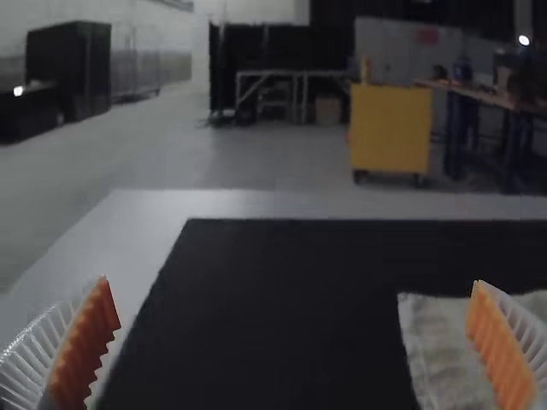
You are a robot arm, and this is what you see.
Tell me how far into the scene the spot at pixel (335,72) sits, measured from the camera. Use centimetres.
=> 595.5
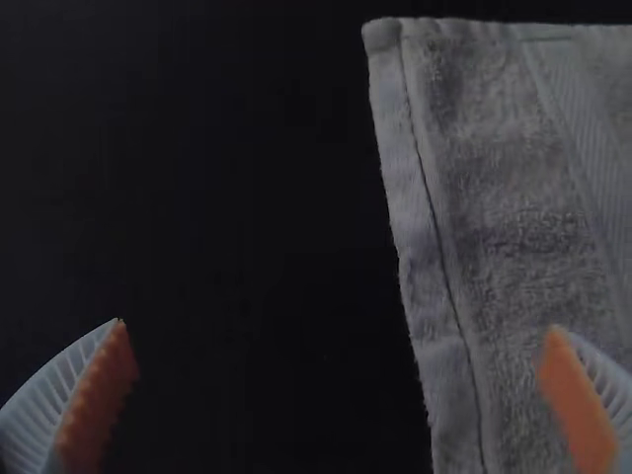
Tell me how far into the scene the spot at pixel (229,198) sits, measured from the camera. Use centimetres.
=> 16.5
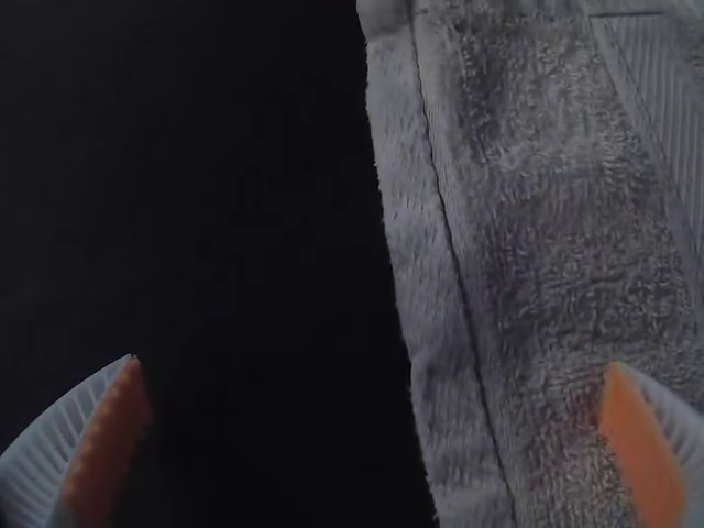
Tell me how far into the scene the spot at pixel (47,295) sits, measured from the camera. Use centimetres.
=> 12.1
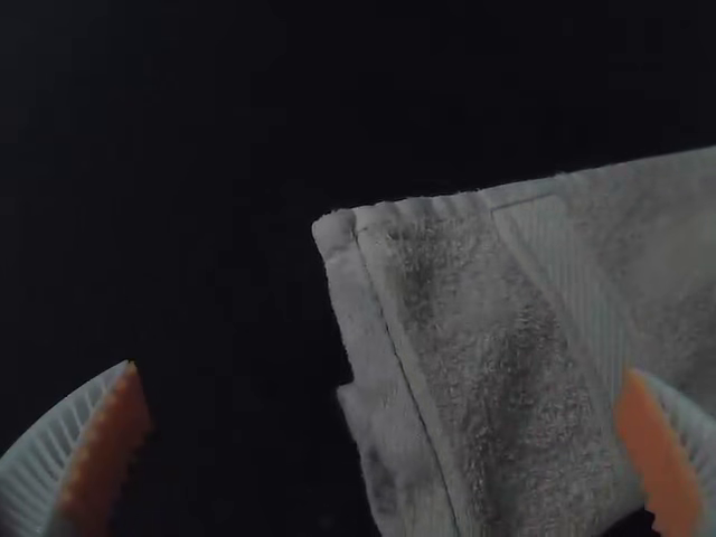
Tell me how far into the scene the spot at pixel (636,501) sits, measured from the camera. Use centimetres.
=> 16.2
